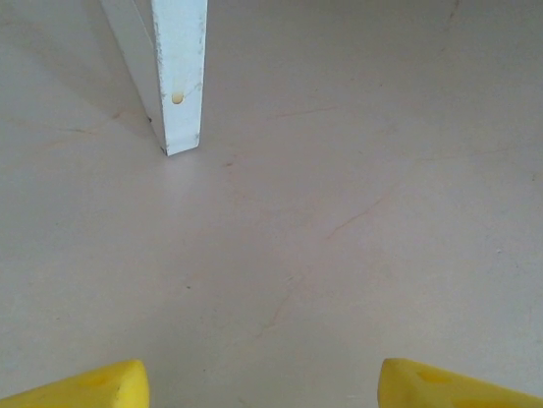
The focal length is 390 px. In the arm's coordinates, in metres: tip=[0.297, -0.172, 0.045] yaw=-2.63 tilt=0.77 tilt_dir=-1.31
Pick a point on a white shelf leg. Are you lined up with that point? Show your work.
White shelf leg: pixel (165, 66)
Going straight down, the gripper lands at: (240, 372)
Gap right in the picture ~ -0.028 m
Gap up in the picture ~ 0.069 m
Picture right, in the arm's axes = (cos(yaw), sin(yaw)) = (cos(-2.63), sin(-2.63)) = (-0.872, -0.490)
Picture up, in the arm's axes = (-sin(yaw), cos(yaw)) = (0.490, -0.872)
Move = gap right * picture right + gap up * picture up = -0.028 * (-0.872, -0.490) + 0.069 * (0.490, -0.872) = (0.058, -0.046) m
New position = tip + move = (0.297, -0.172) + (0.058, -0.046) = (0.355, -0.218) m
Length of the move = sqrt(0.058**2 + (-0.046)**2) = 0.074 m
Lined up (within 0.02 m)? 0.074 >= 0.02, so no
